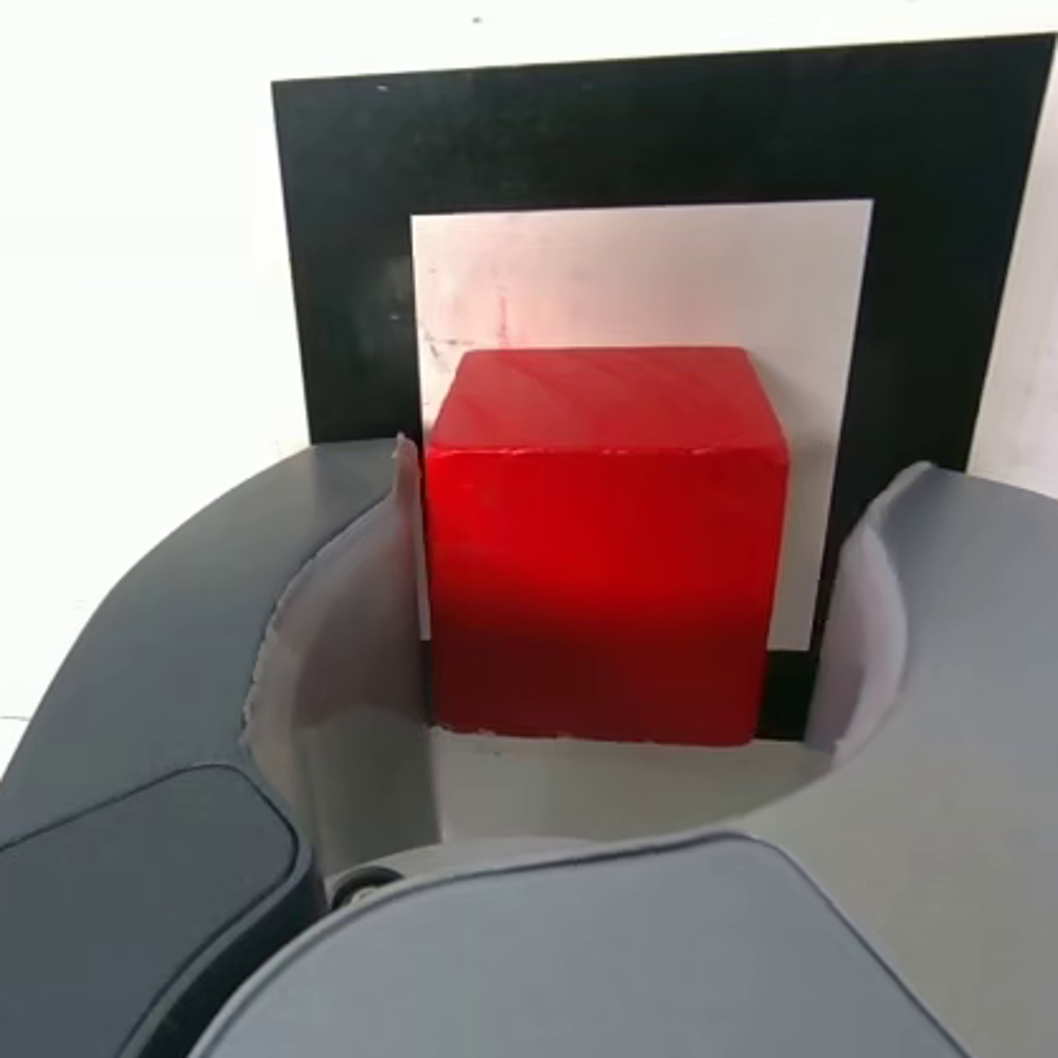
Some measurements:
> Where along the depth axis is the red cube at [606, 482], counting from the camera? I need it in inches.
4.3 in or so.
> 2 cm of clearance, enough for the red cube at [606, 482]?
no
